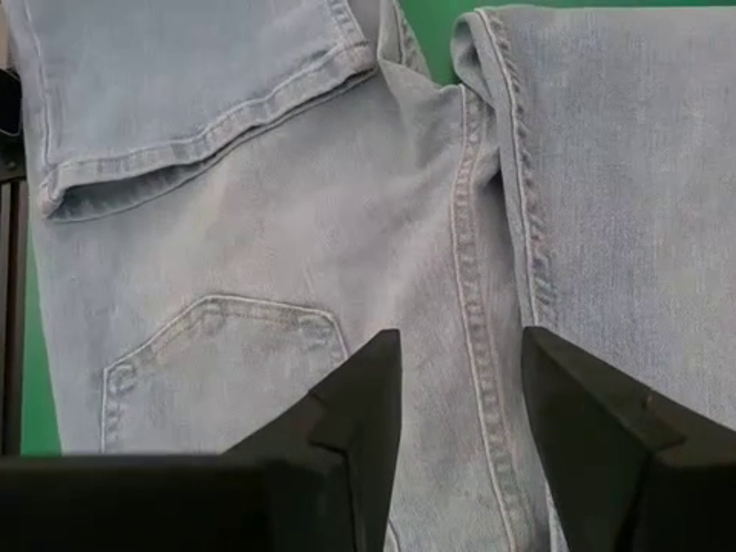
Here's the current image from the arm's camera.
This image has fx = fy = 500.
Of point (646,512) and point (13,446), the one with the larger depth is point (13,446).
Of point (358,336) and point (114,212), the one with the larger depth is point (114,212).
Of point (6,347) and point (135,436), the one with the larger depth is point (6,347).
